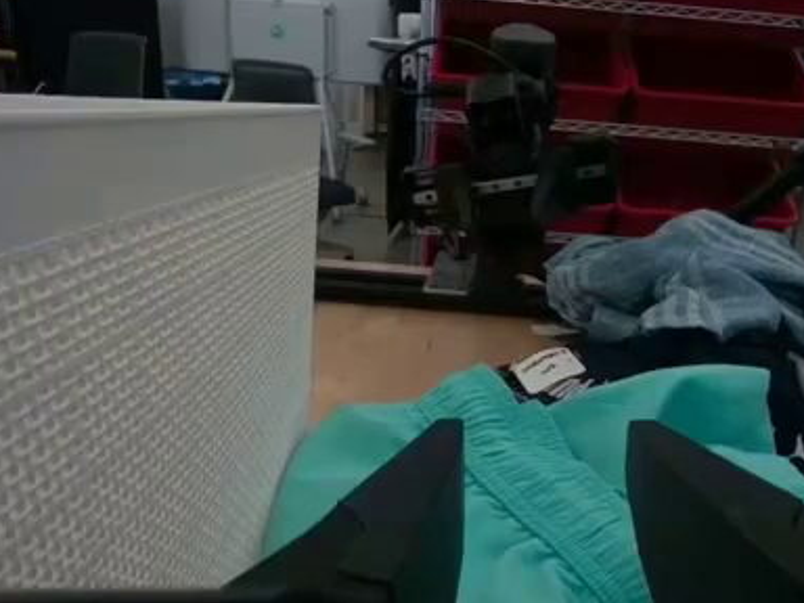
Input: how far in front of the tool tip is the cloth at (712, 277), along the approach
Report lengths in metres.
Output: 0.411 metres
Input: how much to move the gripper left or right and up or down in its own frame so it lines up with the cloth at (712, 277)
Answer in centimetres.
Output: right by 15.8 centimetres / down by 8.1 centimetres
